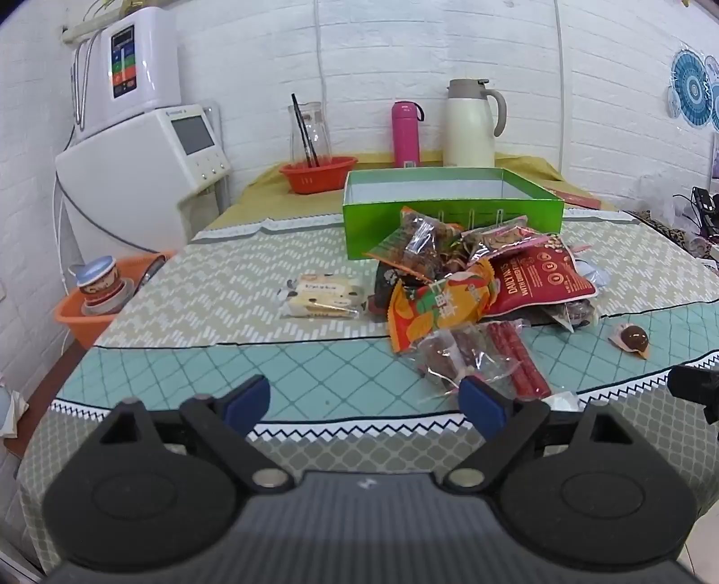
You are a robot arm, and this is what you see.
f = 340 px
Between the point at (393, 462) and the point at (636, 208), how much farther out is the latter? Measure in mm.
Approximately 695 mm
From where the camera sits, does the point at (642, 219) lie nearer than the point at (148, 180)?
Nope
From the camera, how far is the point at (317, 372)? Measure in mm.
Approximately 244 mm
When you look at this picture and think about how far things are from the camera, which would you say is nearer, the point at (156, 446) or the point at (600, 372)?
The point at (156, 446)
